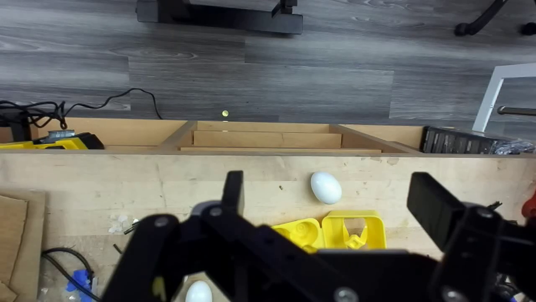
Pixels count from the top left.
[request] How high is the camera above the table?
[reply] 519 millimetres
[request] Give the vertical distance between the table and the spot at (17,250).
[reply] 18 millimetres
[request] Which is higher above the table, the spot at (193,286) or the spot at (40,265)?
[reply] The spot at (193,286)
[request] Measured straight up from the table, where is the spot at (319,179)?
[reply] 27 millimetres
